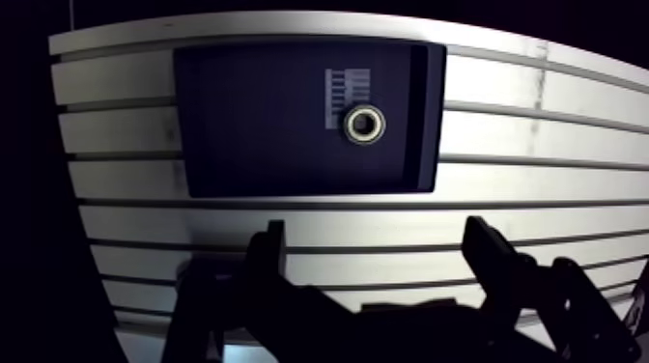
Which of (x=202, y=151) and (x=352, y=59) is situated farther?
(x=202, y=151)

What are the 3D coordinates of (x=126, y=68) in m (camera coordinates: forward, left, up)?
(0.285, 0.162, 0.103)

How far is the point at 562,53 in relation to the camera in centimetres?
28.3

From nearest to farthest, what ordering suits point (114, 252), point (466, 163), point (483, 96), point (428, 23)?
point (428, 23)
point (483, 96)
point (466, 163)
point (114, 252)

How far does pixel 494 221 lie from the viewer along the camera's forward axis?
1.177 ft

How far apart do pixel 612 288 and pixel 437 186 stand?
40.0 centimetres

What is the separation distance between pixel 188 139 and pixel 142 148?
6.4cm

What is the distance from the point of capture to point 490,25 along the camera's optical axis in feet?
0.907

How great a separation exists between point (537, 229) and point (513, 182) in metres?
0.078

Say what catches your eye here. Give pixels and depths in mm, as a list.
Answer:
- bearing [365, 123]: 305 mm

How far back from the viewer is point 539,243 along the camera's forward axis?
0.380m

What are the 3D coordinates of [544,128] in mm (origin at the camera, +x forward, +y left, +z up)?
(316, -234, 57)

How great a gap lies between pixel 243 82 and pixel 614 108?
1.295 ft

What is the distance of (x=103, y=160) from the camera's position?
0.320 m

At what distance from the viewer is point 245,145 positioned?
31.3 centimetres

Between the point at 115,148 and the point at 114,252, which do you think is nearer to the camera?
the point at 115,148

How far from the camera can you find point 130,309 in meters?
0.405

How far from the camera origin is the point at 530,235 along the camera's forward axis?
368 millimetres
